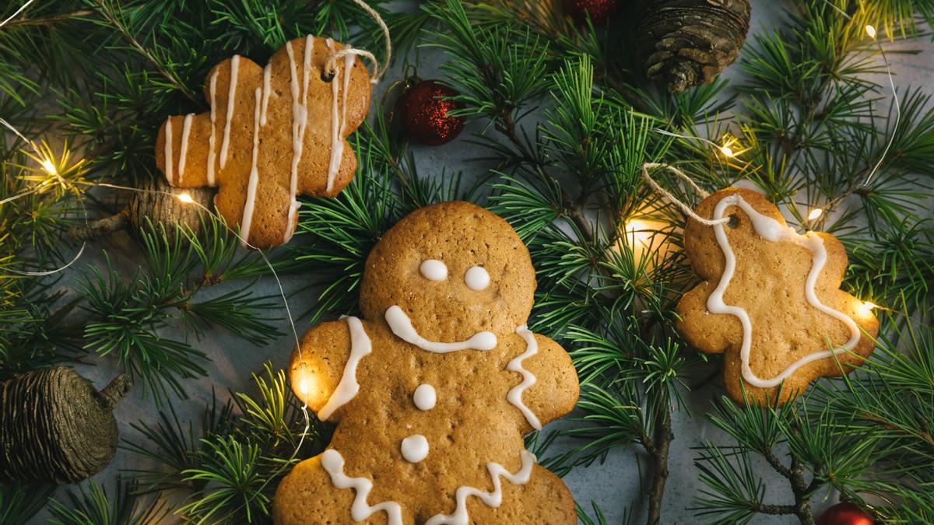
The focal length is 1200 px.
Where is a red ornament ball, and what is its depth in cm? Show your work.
Position in the image: (429, 113)
Opposite edges: (409, 87), (450, 140)
Apparent size = sqrt((450 - 409)**2 + (140 - 87)**2) = 67 px
Real size ~ 2.2 cm
Depth = focal length * real size / apparent size = 1200 * 2.2 / 67 = 39.4 cm
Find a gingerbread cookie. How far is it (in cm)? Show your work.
Position in the image: (769, 300)
Opposite edges: (701, 201), (823, 375)
Apparent size = sqrt((823 - 701)**2 + (375 - 201)**2) = 213 px
Real size ~ 6.8 cm
Depth = focal length * real size / apparent size = 1200 * 6.8 / 213 = 38.3 cm
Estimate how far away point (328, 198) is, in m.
0.393
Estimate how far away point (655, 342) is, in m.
0.400
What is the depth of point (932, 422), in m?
0.374
